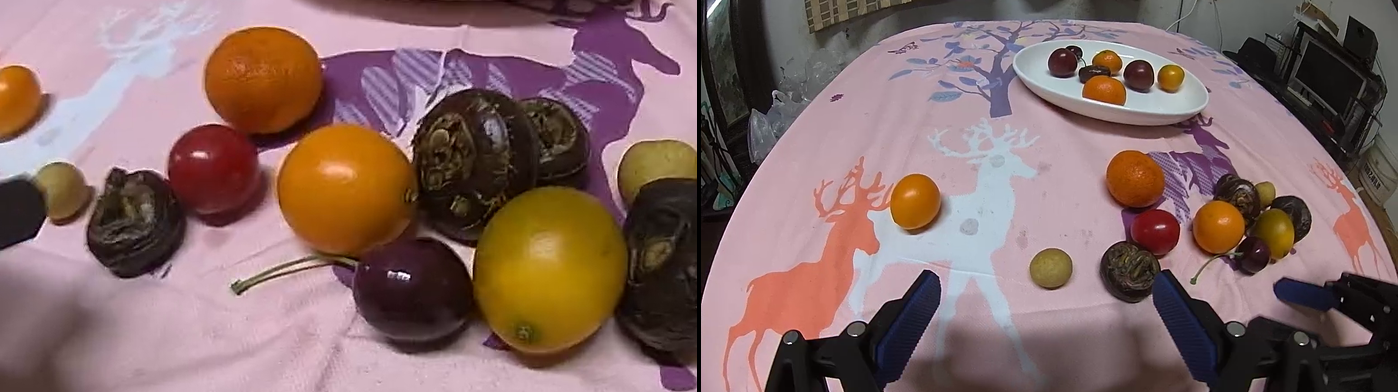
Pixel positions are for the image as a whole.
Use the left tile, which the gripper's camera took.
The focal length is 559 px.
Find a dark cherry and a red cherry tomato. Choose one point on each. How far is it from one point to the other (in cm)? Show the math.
Dark cherry: pixel (415, 293), depth ~ 12.9 cm
Red cherry tomato: pixel (214, 170), depth ~ 16.7 cm
Gap across the image ~ 6.9 cm
Depth gap = 16.7 - 12.9 = 3.8 cm
Total distance = sqrt(gap across the image**2 + depth gap**2) = sqrt(6.9**2 + 3.8**2) = 7.9 cm
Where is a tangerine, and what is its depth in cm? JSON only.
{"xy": [263, 78], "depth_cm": 18.2}
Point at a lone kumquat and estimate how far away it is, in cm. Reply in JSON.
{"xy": [9, 98], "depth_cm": 23.6}
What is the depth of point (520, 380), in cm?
13.2
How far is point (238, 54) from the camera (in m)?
0.18
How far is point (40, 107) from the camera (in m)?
0.26
